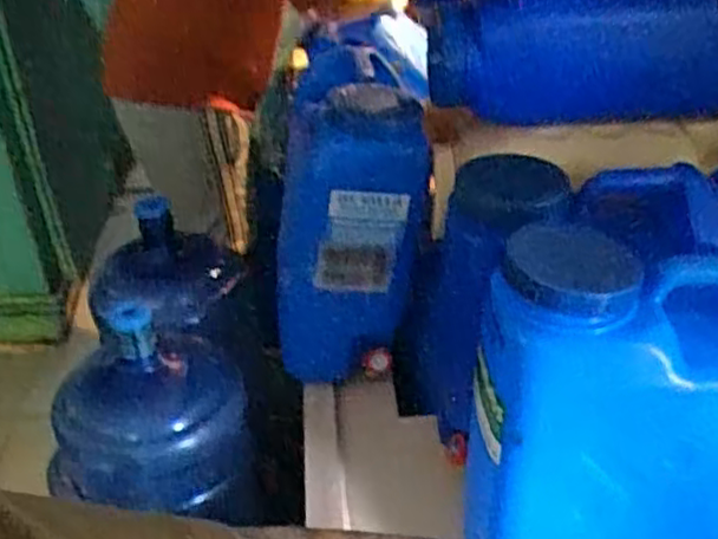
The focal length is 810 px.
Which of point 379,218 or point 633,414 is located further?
point 379,218

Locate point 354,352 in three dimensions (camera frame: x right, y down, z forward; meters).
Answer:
(-0.005, 0.116, 1.111)

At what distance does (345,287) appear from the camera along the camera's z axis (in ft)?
3.490

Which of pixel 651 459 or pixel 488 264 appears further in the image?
pixel 488 264

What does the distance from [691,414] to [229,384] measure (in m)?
0.618

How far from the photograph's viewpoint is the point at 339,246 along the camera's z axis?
1.026m

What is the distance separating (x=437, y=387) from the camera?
1094mm

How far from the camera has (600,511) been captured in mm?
766

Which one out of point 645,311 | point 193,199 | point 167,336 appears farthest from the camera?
point 193,199

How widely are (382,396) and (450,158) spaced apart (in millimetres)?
346

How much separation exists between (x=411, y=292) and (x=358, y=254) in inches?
3.42

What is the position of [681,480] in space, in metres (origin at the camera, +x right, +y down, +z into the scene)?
(0.305, 0.199, 0.747)

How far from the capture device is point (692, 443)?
0.730 meters

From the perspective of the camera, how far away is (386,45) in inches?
53.67

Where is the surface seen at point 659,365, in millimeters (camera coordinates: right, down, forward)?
(262, 84, 694)

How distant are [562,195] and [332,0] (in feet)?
1.799

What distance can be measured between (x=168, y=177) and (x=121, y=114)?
13.0cm

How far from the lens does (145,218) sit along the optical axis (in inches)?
45.61

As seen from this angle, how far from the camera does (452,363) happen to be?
3.527ft

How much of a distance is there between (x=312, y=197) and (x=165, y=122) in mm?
428

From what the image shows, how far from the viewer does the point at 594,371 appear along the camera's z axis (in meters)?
0.695

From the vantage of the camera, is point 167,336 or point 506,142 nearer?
point 506,142

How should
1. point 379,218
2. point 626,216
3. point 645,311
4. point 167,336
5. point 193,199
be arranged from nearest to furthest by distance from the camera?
point 645,311 < point 626,216 < point 379,218 < point 167,336 < point 193,199
